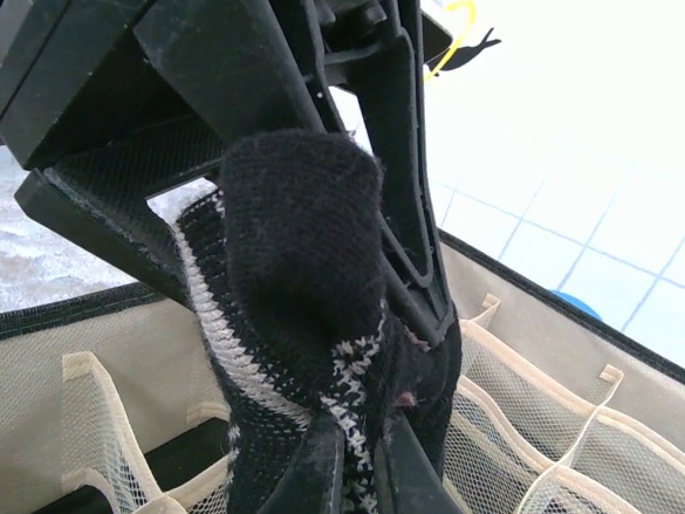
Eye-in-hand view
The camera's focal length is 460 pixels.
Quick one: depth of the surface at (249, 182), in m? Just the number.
0.071
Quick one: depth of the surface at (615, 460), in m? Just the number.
0.207
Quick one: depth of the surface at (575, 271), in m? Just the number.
0.444
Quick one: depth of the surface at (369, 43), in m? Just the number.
0.097
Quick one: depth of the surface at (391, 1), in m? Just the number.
0.091
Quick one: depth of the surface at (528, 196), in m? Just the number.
0.458
